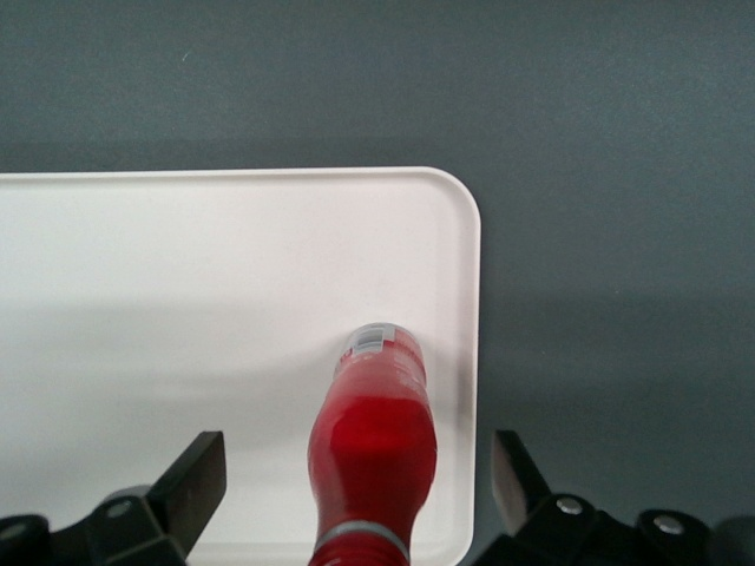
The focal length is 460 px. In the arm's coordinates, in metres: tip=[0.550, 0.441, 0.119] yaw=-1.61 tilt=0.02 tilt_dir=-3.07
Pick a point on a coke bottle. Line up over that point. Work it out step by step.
Coke bottle: pixel (374, 423)
Where the gripper would land: (354, 439)
Error right in the image ≈ 0.008 m
Error up in the image ≈ 0.007 m
Image right, in the arm's axes = (cos(yaw), sin(yaw)) = (cos(-1.61), sin(-1.61)) = (-0.039, -0.999)
Image up, in the arm's axes = (-sin(yaw), cos(yaw)) = (0.999, -0.039)
Move = error right × image right + error up × image up = 0.008 × (-0.039, -0.999) + 0.007 × (0.999, -0.039) = (0.007, -0.008) m
Goal = tip + move = (0.550, 0.441) + (0.007, -0.008) = (0.557, 0.433) m
Length of the move = √(0.007² + (-0.008)²) = 0.011 m
Lined up before moving (within 0.02 m)? 0.011 < 0.02, so yes
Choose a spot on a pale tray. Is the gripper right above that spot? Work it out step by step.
Pale tray: pixel (177, 270)
Where the gripper would land: (354, 439)
Error right in the image ≈ -0.116 m
Error up in the image ≈ 0.044 m
Image right, in the arm's axes = (cos(yaw), sin(yaw)) = (cos(-1.61), sin(-1.61)) = (-0.039, -0.999)
Image up, in the arm's axes = (-sin(yaw), cos(yaw)) = (0.999, -0.039)
Move = error right × image right + error up × image up = -0.116 × (-0.039, -0.999) + 0.044 × (0.999, -0.039) = (0.048, 0.114) m
Goal = tip + move = (0.550, 0.441) + (0.048, 0.114) = (0.598, 0.555) m
Length of the move = √(0.048² + 0.114²) = 0.124 m
Lined up (within 0.02 m)? 0.124 ≥ 0.02, so no
